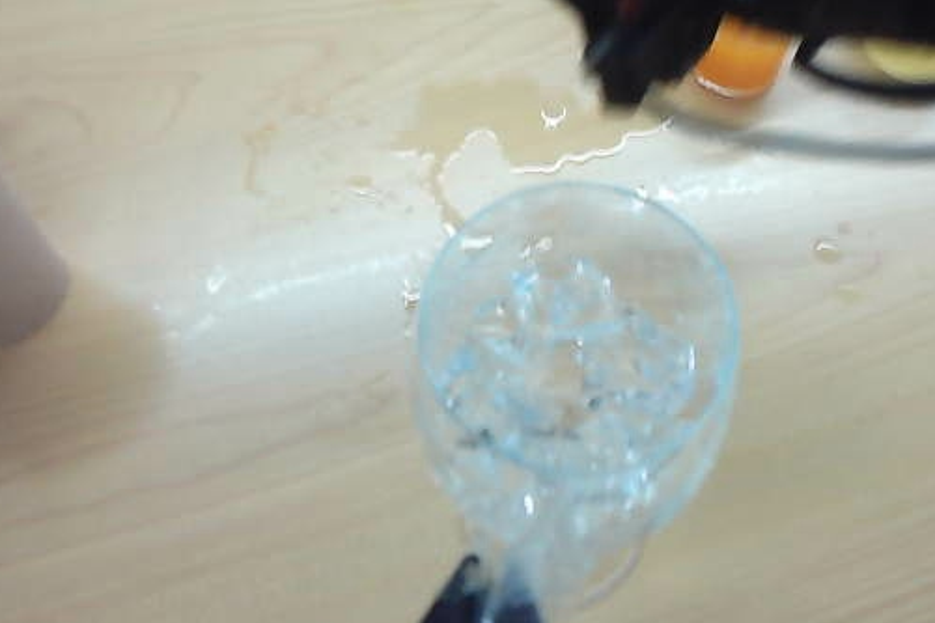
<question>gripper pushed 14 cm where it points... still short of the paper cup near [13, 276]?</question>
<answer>Yes.</answer>
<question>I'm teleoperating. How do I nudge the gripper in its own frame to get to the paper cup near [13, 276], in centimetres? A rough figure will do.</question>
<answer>22 left / 10 down / 23 forward</answer>
